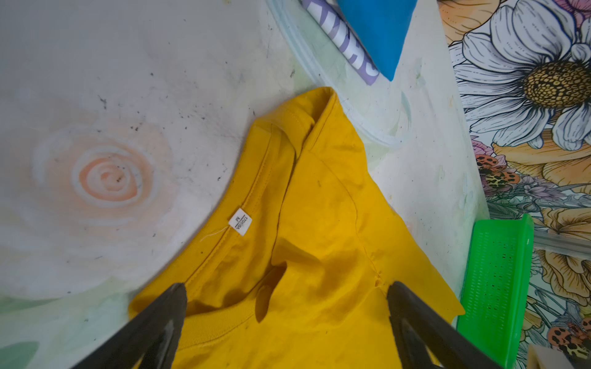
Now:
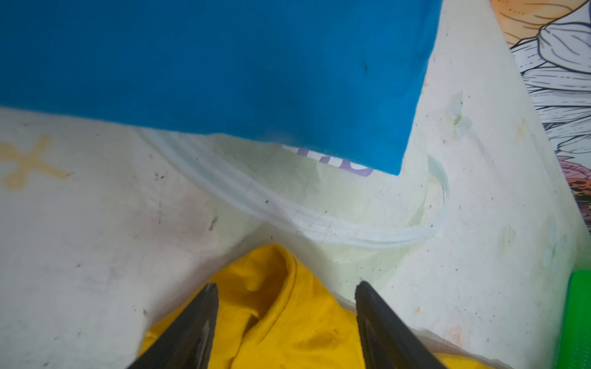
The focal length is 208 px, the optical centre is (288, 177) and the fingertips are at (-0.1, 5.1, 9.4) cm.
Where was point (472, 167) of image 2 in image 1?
[424, 112]
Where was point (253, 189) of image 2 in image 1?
[313, 62]
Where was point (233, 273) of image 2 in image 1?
[298, 102]
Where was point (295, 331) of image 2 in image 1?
[335, 133]
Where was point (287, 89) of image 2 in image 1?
out of view
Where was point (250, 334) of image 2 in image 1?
[309, 137]
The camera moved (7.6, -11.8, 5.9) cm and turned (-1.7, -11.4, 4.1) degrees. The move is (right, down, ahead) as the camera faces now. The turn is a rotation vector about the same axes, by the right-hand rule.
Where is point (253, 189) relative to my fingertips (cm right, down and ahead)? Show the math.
Same point in image 1: (313, 62)
Lens distortion: small, but non-square pixels can throw off triangulation
Depth by eye ≈ 12.8 cm
Right of the camera = (x - centre x) · depth / focal length = (253 - 288) · 12.8 / 208 = -2.2 cm
Down from the camera = (y - centre y) · depth / focal length = (189 - 177) · 12.8 / 208 = 0.7 cm
From the fingertips = (right, down, depth) - fingertips = (-2.2, 0.7, 12.8) - (-0.1, 5.1, 9.4) = (-2.1, -4.4, 3.4) cm
Between the fingers? no
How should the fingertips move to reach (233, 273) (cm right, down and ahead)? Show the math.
Same point in image 1: (298, 102)
Lens distortion: small
Without the rotation = (298, 102) rotated by (1.7, 11.4, -4.1) degrees = (335, 91)
Disparity in y = 91 - 273 = -182 px
Pixels from centre = 91 - 177 = -86 px
Depth = (focal length · move down - pixels from centre · move ahead) / disparity = (208 · (-11.8) - (-86) · 5.9) / (-182) = (-2454.4 - (-507.4)) / (-182) = -1947 / (-182) = 10.7 cm
Right of the camera ≈ -2.8 cm
Down from the camera ≈ 4.6 cm
From the fingertips = (right, down, depth) - fingertips = (-2.8, 4.6, 10.7) - (-0.1, 5.1, 9.4) = (-2.7, -0.5, 1.3) cm
Between the fingers? maybe
